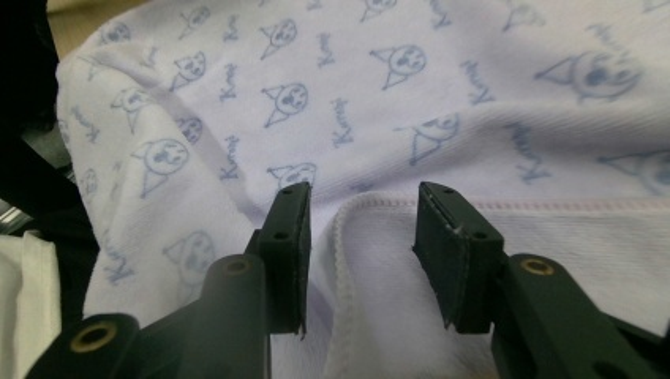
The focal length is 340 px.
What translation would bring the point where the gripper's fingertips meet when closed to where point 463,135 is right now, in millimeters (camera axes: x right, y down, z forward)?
(36, -25, 5)

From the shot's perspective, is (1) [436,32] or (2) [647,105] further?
(1) [436,32]

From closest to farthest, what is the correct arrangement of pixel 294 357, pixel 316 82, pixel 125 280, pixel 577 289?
pixel 577 289 → pixel 294 357 → pixel 125 280 → pixel 316 82

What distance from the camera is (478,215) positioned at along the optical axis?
0.081 m

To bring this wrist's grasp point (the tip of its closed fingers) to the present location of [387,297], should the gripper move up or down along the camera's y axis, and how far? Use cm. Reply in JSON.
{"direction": "down", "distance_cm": 2.5}

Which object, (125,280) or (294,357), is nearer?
(294,357)

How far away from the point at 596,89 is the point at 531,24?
4.7cm

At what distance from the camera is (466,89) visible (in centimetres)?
13.8

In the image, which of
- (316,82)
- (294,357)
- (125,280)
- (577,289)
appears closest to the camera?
(577,289)

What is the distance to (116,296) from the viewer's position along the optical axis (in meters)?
0.126

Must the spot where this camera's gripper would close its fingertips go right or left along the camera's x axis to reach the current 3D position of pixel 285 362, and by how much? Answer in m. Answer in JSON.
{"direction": "left", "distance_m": 0.023}

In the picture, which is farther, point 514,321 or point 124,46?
point 124,46

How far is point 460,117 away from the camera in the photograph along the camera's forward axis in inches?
4.75

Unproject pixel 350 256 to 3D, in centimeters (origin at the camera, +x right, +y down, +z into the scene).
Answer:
(0.5, 2.2, 11.1)

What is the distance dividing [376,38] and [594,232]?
13.0 centimetres

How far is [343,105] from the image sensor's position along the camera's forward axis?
163 millimetres

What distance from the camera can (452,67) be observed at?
5.87 inches

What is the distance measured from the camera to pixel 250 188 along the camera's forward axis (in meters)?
0.158

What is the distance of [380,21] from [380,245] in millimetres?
126

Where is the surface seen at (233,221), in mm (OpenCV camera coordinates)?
(-39, 13, 133)

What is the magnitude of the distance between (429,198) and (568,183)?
0.150 ft

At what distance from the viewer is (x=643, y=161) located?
0.317ft

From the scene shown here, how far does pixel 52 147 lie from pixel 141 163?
1651 millimetres

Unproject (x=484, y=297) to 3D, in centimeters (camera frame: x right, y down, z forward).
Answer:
(3.2, 2.3, 7.4)

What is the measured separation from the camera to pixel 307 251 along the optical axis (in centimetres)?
8.9

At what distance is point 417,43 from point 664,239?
122 mm

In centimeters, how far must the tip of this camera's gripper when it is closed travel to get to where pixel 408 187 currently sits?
2.4
